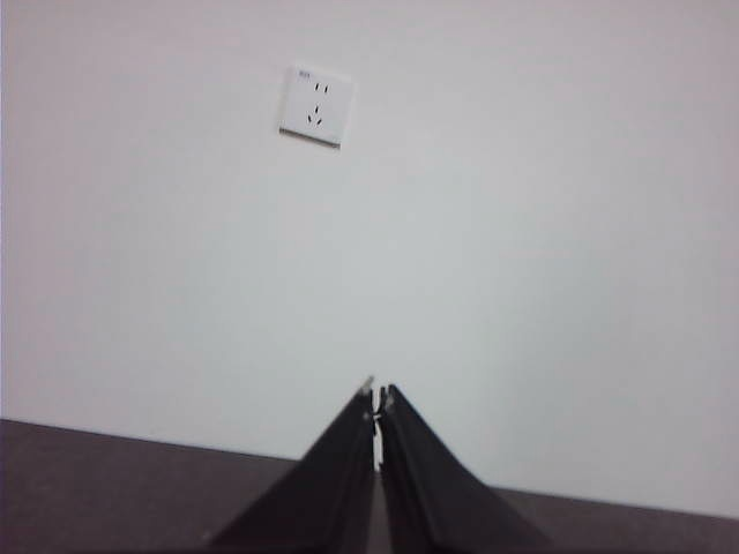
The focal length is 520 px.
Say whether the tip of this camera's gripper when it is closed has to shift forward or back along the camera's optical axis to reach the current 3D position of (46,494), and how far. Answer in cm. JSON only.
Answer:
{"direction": "forward", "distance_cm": 44.8}

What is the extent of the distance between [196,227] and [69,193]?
16.1 cm

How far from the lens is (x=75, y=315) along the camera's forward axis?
0.705 metres

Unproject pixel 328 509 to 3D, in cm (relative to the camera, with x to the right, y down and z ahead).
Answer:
(-0.7, 3.3, 7.4)

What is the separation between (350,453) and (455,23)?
2.553 ft

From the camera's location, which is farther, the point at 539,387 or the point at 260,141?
the point at 539,387

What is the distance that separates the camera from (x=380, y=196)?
2.506 ft

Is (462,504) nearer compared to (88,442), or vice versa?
(462,504)

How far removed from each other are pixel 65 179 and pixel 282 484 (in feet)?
2.403

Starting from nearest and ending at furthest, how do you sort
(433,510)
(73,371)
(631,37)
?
(433,510) < (73,371) < (631,37)

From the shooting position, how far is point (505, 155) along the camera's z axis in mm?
794

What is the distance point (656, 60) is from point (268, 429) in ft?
2.708

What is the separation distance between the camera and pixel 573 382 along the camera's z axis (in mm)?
877

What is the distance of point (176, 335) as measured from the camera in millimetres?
732

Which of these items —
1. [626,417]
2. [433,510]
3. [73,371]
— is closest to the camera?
[433,510]

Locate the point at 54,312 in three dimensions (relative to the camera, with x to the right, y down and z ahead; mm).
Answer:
(-428, 46, 699)

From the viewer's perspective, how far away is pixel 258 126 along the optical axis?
0.717 m

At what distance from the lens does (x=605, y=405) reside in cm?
89.7

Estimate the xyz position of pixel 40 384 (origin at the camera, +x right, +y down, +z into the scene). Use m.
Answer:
(-0.452, 0.145, 0.707)

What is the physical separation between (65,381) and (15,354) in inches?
2.76

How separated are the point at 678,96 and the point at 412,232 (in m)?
0.486

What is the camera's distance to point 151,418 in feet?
2.436

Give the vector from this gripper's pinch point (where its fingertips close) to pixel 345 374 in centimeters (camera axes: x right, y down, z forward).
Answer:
(-5.0, 11.7, 66.8)

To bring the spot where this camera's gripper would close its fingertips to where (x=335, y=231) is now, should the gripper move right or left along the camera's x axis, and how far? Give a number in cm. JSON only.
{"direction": "left", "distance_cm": 6.3}

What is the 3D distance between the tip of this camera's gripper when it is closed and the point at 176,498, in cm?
60.2

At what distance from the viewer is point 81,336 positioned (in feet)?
2.326

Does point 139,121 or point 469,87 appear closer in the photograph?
point 139,121
